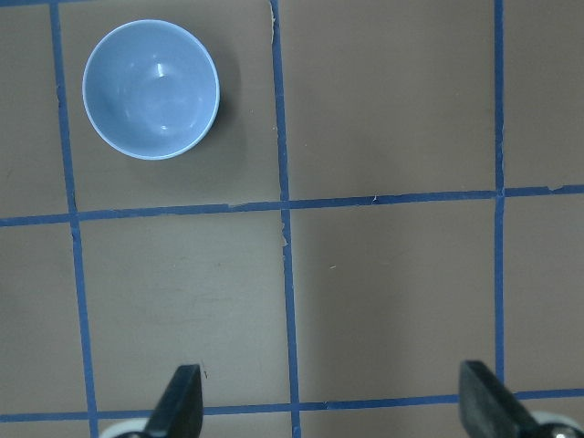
Query: Need depth of the spot at 517,137 from the camera. Answer in a sentence.
Result: The spot at 517,137 lies at roughly 18.5 inches from the camera.
Query: Could you estimate how far the spot at 441,139 is from the camera? Answer in a sentence.
Result: The depth at the spot at 441,139 is 18.5 inches.
Query: distance the spot at 186,147 and the spot at 306,36
Answer in a sentence.
Result: The real-world distance between the spot at 186,147 and the spot at 306,36 is approximately 7.1 inches.
Query: What's the distance from my viewpoint to the spot at 186,147? Answer in a sentence.
Result: Seen from the camera, the spot at 186,147 lies at a depth of 16.6 inches.
Query: Work out how far the spot at 383,104 is from the camera's viewpoint. Answer in a sentence.
Result: From the look of it, the spot at 383,104 is 18.4 inches from the camera.
Query: Between the spot at 105,411 and the spot at 46,297, what's the distance? Answer in a sentence.
Result: The estimated distance from the spot at 46,297 to the spot at 105,411 is 6.0 inches.
